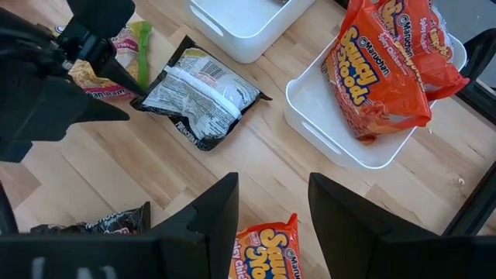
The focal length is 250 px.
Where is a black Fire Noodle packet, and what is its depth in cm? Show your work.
Pixel: (198, 93)
Edge pixels: (179, 130), (226, 66)
Span in pixels = √((226 - 179)² + (130 - 66)²) = 79 px
Physical span ≈ 10.8 cm
Distance = focal length × physical span / span in pixels = 250 × 10.8 / 79 = 34.2 cm
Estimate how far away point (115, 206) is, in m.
0.33
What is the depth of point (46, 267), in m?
0.04
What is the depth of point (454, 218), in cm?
33.1
